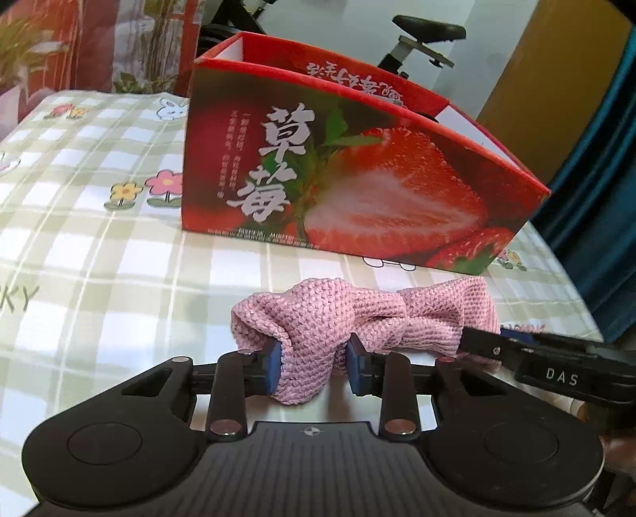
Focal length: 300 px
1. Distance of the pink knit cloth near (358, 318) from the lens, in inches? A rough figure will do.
6 inches.
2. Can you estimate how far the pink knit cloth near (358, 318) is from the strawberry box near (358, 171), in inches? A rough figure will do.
4 inches.
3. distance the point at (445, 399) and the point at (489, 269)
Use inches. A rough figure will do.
12 inches.
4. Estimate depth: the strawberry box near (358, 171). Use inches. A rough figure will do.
7 inches.
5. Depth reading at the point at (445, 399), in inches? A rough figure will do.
3 inches.
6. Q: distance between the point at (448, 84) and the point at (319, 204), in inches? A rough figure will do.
44 inches.
